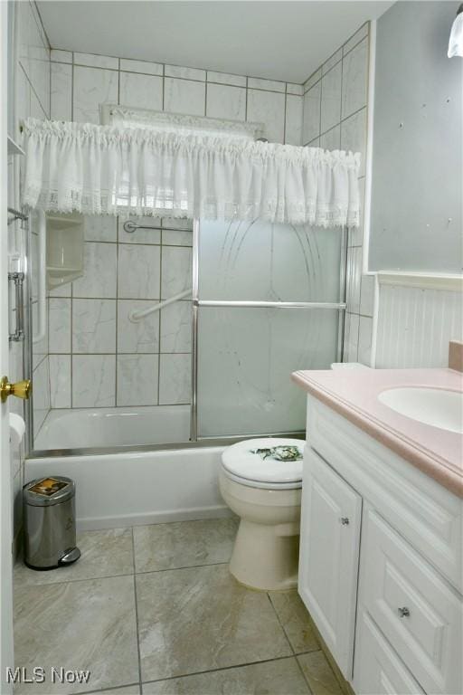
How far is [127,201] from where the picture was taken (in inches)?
85.2

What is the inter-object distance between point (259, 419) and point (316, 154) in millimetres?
1273

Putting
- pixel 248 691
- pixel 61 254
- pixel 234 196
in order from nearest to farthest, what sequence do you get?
pixel 248 691, pixel 234 196, pixel 61 254

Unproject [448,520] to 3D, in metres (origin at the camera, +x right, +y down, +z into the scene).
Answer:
(0.38, 0.31, 0.90)

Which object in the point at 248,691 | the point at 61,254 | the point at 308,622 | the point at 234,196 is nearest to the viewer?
the point at 248,691

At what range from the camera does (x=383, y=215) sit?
2.27 m

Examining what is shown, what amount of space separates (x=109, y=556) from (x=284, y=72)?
9.05 feet

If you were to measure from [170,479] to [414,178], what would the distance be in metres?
1.68

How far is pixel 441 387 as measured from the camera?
4.86 ft

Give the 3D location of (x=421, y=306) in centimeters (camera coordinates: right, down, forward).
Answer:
(73, -16, 195)

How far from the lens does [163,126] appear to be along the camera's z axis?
9.71 feet

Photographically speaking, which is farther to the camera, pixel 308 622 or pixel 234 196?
pixel 234 196

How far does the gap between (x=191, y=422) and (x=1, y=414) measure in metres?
1.43

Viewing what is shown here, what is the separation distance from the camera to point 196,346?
2342 mm

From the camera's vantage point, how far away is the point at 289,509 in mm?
1820

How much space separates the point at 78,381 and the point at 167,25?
76.6 inches

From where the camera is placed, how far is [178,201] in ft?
7.20

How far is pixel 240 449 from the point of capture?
206 centimetres

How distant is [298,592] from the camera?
5.57ft

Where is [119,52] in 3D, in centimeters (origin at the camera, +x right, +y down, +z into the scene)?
(-62, -162, 279)

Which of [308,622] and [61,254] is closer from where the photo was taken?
[308,622]

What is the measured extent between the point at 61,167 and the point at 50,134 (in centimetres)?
14

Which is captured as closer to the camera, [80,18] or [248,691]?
[248,691]
